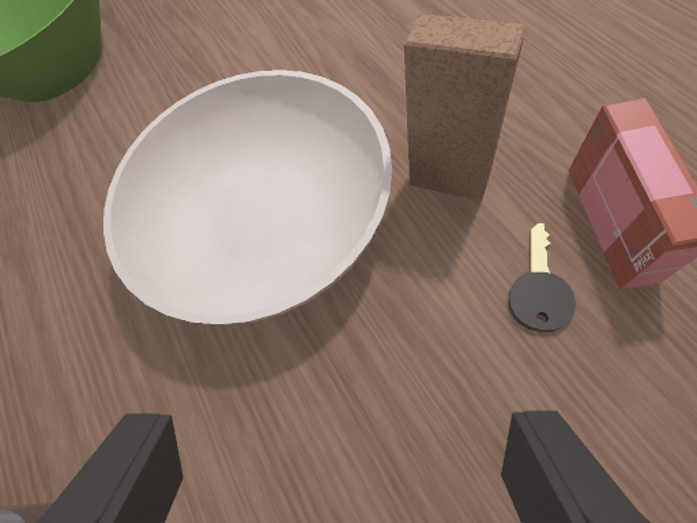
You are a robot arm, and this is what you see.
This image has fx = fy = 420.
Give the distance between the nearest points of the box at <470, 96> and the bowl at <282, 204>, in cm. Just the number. 0.7
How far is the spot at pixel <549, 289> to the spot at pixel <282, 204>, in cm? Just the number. 11.2
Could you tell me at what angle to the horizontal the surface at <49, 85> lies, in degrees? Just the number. 56
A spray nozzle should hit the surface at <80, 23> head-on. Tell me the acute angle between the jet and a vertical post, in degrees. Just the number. 58
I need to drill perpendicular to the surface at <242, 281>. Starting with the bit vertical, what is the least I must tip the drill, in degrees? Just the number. 20
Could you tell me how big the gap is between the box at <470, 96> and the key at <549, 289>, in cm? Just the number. 2.3
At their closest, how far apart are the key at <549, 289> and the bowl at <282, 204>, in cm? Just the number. 5.4
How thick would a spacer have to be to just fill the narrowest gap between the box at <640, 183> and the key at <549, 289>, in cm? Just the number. 1.6
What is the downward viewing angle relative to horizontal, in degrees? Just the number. 64
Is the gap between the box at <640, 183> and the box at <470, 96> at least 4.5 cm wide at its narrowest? no
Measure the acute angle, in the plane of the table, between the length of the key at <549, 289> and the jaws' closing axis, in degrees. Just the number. 71
